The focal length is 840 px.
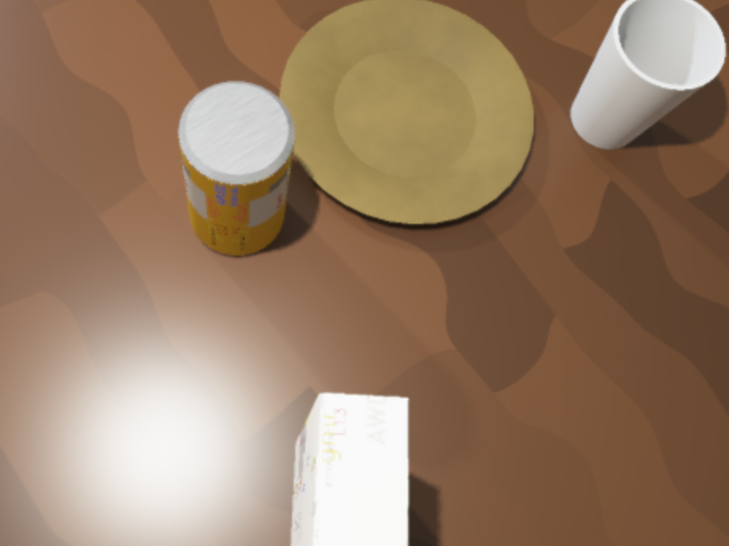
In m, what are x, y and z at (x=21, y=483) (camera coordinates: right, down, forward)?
(-0.212, 0.130, 0.505)

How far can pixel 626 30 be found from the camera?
1.965 ft

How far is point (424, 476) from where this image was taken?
543 mm

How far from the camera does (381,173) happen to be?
23.89 inches

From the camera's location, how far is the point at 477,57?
0.645 m

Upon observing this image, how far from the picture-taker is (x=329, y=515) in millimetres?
367

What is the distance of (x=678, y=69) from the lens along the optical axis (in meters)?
0.605

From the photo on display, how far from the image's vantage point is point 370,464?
37.7cm

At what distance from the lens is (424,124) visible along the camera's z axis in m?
0.626

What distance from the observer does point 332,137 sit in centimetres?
60.8
